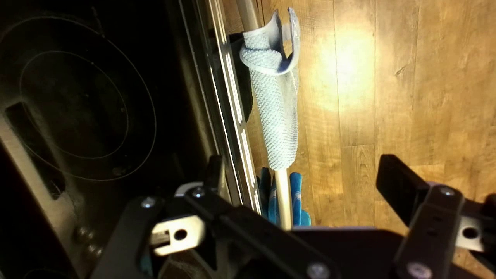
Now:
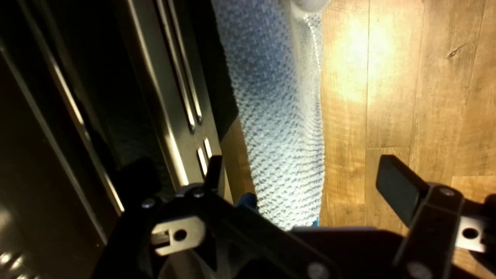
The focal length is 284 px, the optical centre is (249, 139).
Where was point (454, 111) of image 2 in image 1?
[405, 115]
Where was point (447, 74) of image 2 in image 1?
[396, 88]
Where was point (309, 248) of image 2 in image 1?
on the gripper
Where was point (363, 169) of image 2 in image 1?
[340, 164]
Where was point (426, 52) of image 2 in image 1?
[379, 72]
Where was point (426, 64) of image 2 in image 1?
[380, 80]
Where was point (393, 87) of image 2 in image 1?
[357, 98]
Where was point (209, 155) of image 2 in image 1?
[246, 139]
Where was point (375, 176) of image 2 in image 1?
[349, 169]
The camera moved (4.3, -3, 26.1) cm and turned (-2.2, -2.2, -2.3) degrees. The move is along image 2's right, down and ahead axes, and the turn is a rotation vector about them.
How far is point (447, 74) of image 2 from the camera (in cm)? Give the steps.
Match in image 1: (396, 88)
Lens distortion: small
Corrected for the turn = (396, 88) rotated by (2.2, 2.2, 2.3) degrees = (413, 82)
Parallax in x = 413 - 447 = -34 px
Pixels from centre = 413 - 249 = 164 px
Depth = (focal length * move right - pixels from centre * move ahead) / parallax = (284 * 4.3 - 164 * 26.1) / (-34) = (1221.2 - 4280.4) / (-34) = -3059.2 / (-34) = 90.0 cm
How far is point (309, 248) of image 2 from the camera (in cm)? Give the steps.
Match in image 1: it moves with the camera, so can't triangulate
Estimated depth ≈ 7.6 cm
